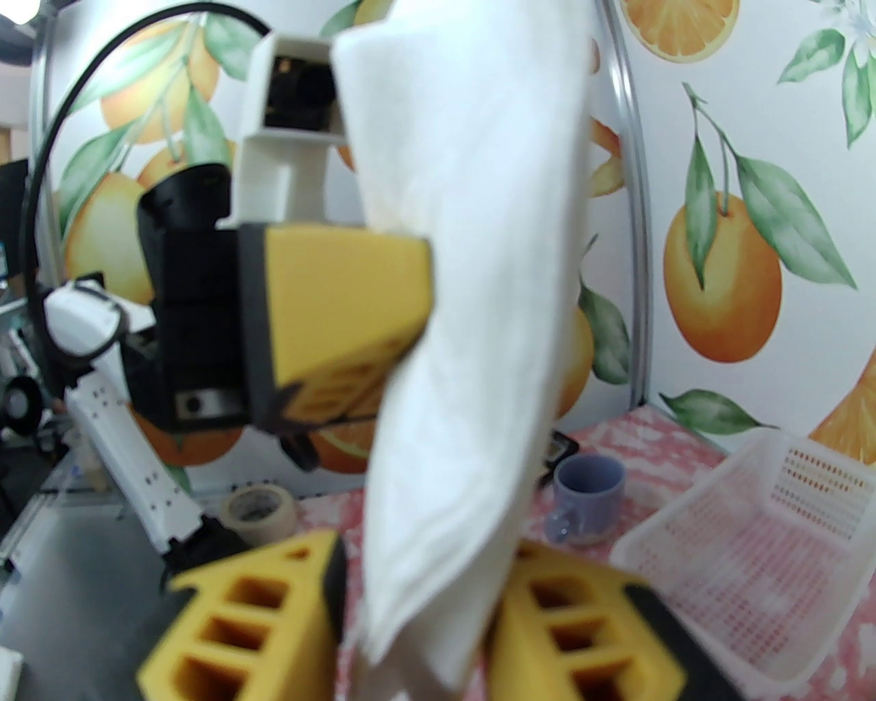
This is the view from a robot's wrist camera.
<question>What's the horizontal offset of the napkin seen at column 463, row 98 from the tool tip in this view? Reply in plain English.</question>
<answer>Maybe 6 millimetres to the right.</answer>
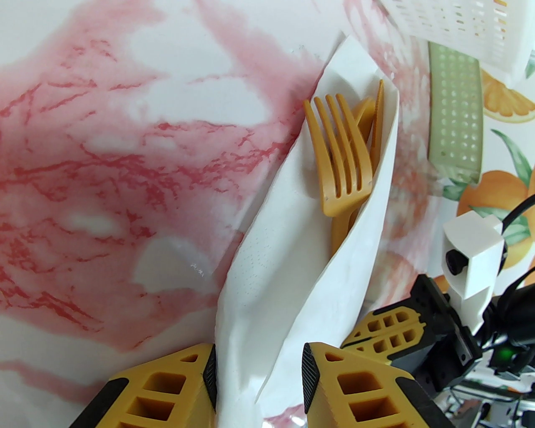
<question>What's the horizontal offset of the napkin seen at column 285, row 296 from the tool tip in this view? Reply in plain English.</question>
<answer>Maybe 17 millimetres to the right.</answer>
